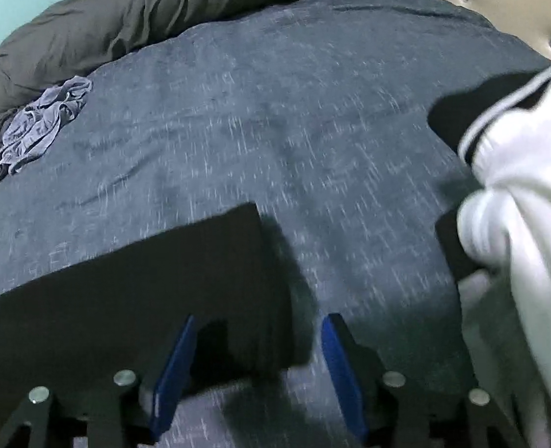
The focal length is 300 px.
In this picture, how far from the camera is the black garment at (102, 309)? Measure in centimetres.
15.4 cm.
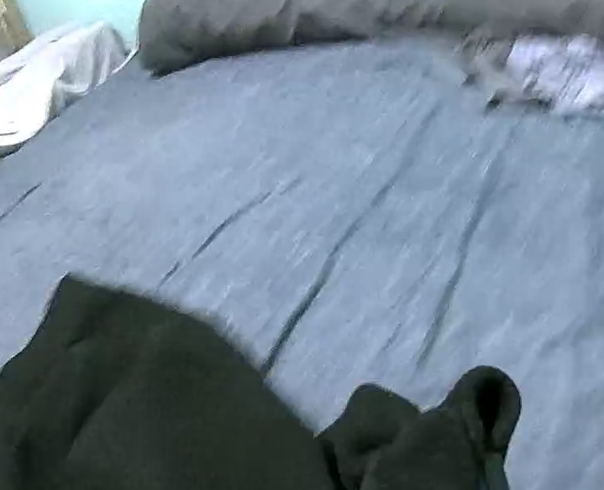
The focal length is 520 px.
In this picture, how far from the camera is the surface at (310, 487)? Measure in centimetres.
25.5 cm.
